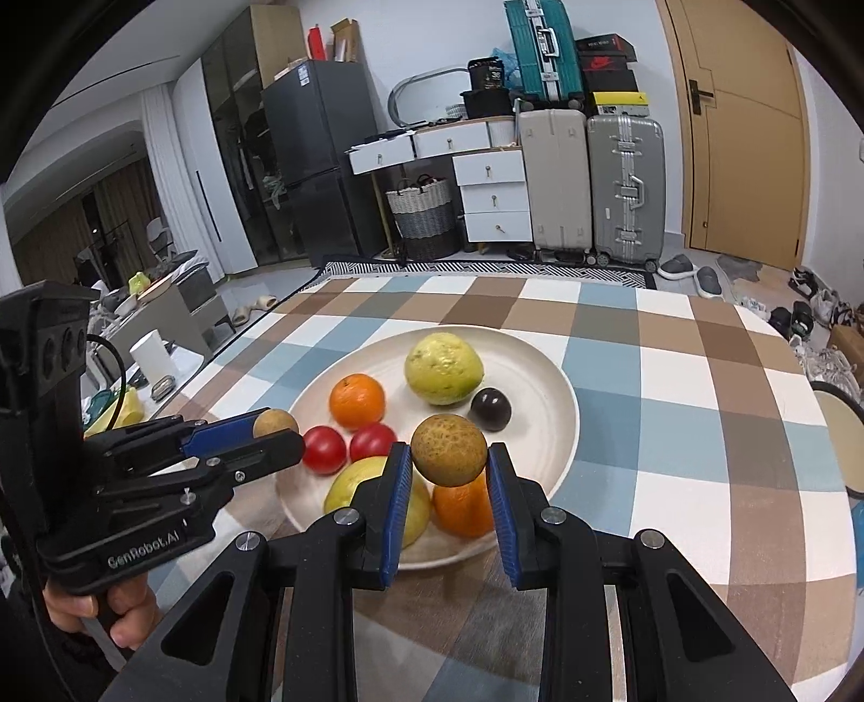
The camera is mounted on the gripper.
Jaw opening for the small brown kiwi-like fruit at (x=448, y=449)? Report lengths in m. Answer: 0.029 m
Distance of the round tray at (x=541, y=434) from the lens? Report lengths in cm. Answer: 20.1 cm
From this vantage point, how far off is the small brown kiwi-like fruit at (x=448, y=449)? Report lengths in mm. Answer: 115 mm
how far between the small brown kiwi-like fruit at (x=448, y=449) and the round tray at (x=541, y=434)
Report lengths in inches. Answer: 4.1 in
